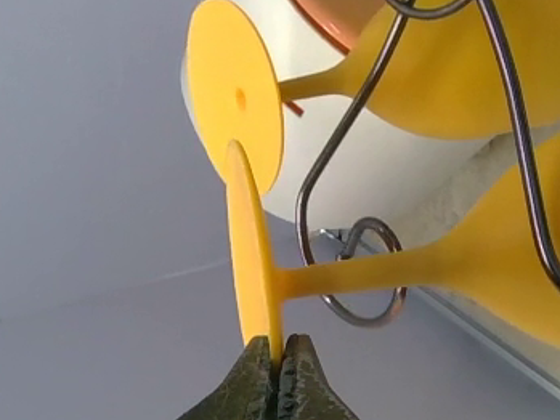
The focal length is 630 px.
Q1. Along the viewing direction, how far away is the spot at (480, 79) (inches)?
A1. 10.1

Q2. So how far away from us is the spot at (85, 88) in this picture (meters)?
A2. 0.618

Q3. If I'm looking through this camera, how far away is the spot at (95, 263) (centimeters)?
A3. 70.1

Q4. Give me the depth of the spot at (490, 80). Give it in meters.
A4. 0.259

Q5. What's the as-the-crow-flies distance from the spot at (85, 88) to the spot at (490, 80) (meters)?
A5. 0.456

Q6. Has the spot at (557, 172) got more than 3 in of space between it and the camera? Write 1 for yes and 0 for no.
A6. 1

